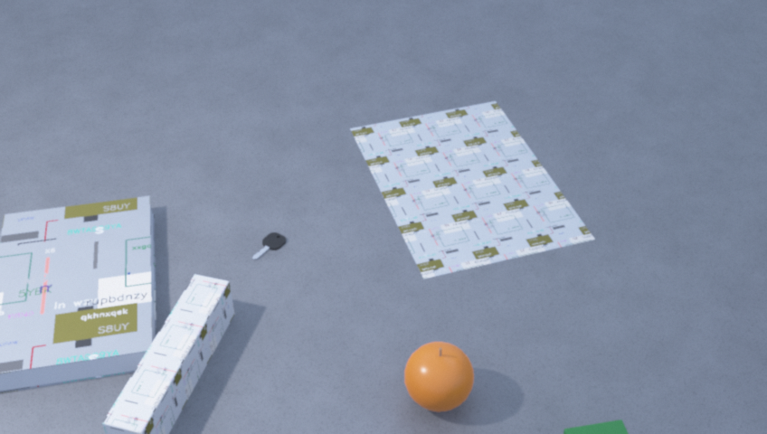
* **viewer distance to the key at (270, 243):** 106.1 centimeters
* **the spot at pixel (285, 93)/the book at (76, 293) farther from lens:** the spot at pixel (285, 93)
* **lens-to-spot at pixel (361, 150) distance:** 119.8 centimeters
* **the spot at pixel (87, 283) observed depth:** 97.9 centimeters
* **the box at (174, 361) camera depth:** 87.0 centimeters
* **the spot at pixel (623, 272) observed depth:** 102.7 centimeters
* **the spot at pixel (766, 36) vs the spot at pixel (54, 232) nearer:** the spot at pixel (54, 232)
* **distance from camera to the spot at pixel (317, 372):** 92.3 centimeters
